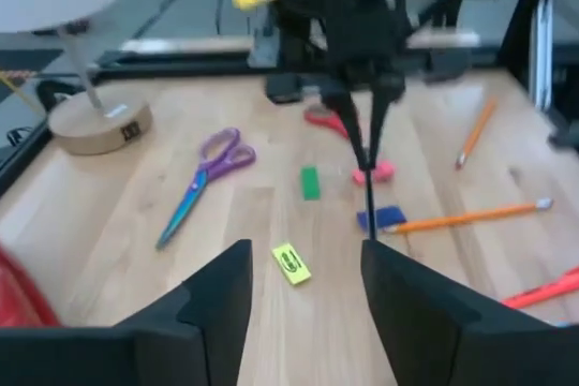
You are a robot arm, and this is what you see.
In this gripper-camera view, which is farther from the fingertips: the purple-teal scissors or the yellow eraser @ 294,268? the purple-teal scissors
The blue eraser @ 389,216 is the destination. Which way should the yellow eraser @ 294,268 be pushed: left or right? right
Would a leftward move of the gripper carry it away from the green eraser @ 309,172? yes
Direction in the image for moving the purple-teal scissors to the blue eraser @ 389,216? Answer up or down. down
